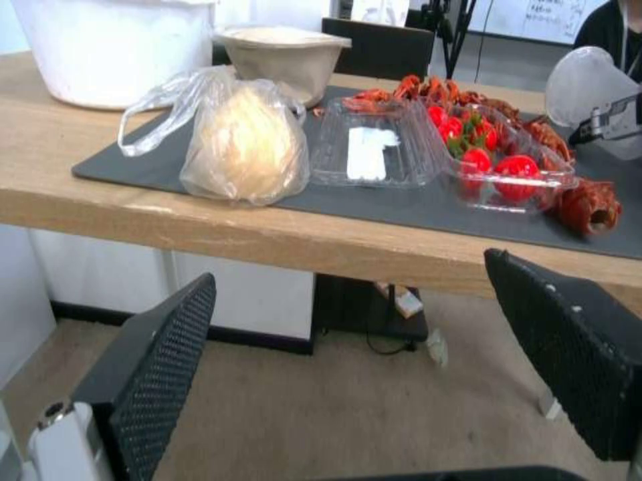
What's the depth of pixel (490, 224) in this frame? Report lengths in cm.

23.9 centimeters.

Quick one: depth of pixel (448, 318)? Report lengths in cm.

133.9 centimeters.

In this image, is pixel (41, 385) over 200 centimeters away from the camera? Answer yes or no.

No.

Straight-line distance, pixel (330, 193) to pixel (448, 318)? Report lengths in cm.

123.1 centimeters.

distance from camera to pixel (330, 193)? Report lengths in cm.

25.5 centimeters.

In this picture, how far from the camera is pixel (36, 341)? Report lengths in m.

1.021 meters.

